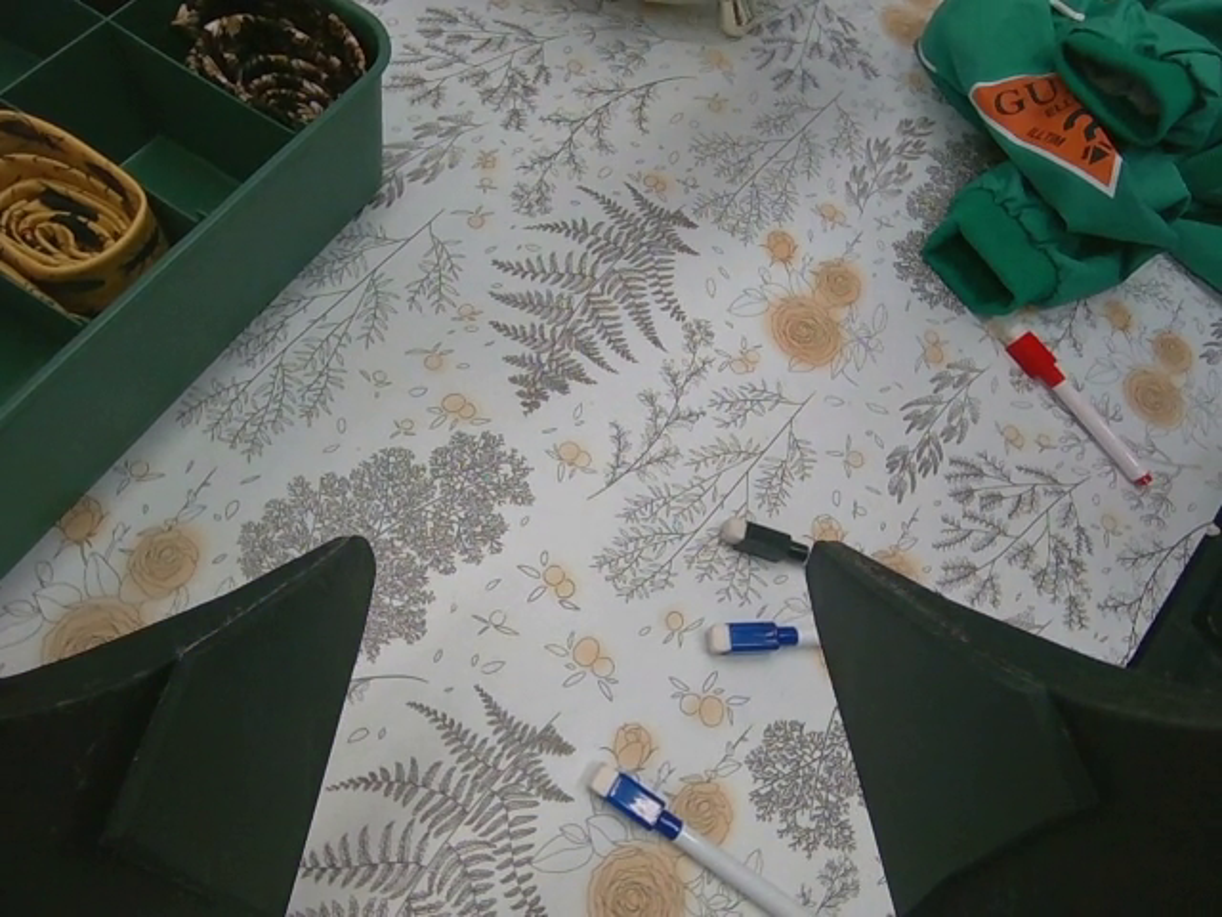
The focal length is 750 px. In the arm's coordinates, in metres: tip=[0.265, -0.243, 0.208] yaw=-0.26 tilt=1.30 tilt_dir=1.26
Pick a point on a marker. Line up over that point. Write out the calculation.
Marker: pixel (617, 788)
Spot straight below the gripper: (508, 684)
Error right in the picture ~ 0.045 m
Error up in the picture ~ -0.040 m
Picture right, in the arm's axes = (cos(yaw), sin(yaw)) = (cos(-0.26), sin(-0.26)) = (0.966, -0.257)
Picture up, in the arm's axes = (-sin(yaw), cos(yaw)) = (0.257, 0.966)
Move = error right * picture right + error up * picture up = 0.045 * (0.966, -0.257) + (-0.040) * (0.257, 0.966) = (0.033, -0.050) m
Goal = tip + move = (0.265, -0.243) + (0.033, -0.050) = (0.298, -0.293) m
Length of the move = sqrt(0.033**2 + (-0.050)**2) = 0.060 m
Lined up before moving (within 0.02 m)? 0.060 >= 0.02, so no
